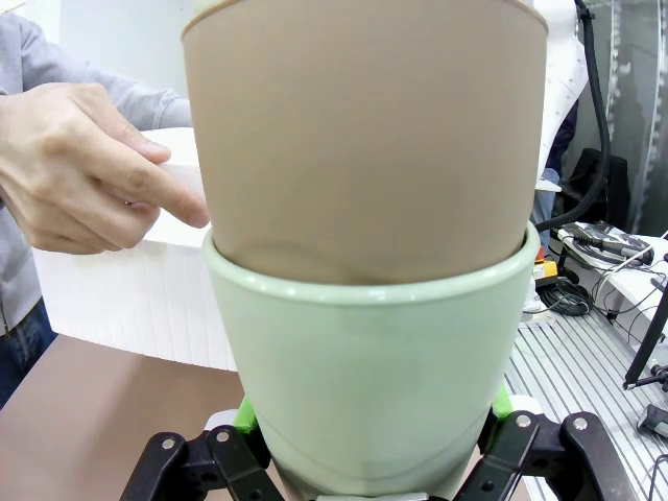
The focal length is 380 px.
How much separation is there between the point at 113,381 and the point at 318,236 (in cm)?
45.6

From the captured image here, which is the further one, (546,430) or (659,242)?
(659,242)

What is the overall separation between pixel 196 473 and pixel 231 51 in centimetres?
10.3

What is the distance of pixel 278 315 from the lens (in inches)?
2.70

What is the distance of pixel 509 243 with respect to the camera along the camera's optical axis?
72 mm

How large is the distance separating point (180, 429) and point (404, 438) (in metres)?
0.350

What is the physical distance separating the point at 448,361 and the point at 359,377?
1.8 centimetres

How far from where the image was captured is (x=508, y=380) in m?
0.625

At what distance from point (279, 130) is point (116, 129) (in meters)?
0.156

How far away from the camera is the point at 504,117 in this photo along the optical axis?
0.058 meters

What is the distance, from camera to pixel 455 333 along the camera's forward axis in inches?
2.67

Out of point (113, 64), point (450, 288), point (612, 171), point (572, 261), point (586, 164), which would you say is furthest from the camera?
point (586, 164)

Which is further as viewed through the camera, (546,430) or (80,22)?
(80,22)

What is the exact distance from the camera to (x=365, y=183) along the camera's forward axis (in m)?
0.058

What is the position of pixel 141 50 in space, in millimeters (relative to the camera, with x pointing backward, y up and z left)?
(-2063, 1529, 1404)

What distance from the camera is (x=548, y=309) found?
806mm

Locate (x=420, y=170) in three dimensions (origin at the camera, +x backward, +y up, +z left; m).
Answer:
(-0.058, 0.016, -0.012)

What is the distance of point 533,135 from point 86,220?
7.18 inches

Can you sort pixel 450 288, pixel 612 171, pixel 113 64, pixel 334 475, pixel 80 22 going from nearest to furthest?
1. pixel 450 288
2. pixel 334 475
3. pixel 80 22
4. pixel 113 64
5. pixel 612 171

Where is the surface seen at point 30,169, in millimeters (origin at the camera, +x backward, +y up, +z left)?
(-128, 46, 144)

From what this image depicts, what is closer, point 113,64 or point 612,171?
point 113,64

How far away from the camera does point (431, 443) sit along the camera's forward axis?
3.22 inches

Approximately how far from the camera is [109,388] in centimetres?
38.3
